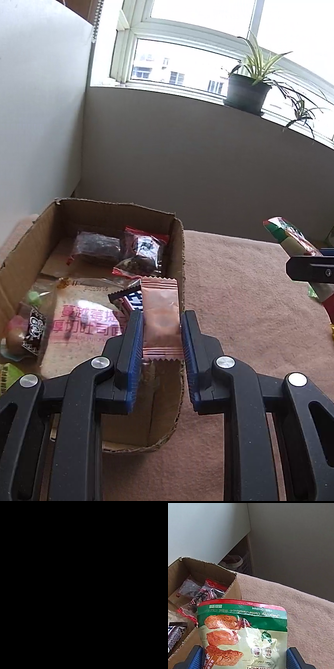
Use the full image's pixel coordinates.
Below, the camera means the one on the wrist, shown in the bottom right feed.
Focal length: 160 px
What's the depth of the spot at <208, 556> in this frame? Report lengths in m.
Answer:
I'd say 0.548 meters.
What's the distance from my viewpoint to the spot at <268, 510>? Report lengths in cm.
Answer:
About 64.7 centimeters.
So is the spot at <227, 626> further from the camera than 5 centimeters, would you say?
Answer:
yes
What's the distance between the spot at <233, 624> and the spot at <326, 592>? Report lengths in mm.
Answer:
Approximately 808 millimeters.
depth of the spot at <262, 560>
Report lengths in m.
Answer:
I'd estimate 0.875 meters.
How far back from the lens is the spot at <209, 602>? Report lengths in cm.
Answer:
About 12.1 centimeters from the camera.
